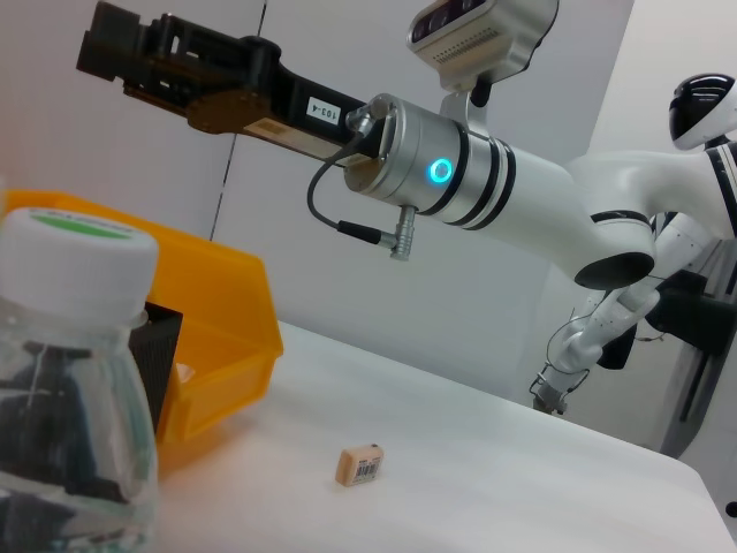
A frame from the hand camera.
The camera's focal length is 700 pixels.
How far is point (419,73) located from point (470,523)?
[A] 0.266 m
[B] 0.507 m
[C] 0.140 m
B

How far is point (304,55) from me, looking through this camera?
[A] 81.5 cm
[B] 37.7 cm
A

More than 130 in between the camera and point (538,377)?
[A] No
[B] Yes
A

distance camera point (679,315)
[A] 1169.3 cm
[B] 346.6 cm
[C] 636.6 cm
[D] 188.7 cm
D

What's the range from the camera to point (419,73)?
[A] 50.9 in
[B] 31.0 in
B

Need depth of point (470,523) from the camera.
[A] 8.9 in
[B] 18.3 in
B

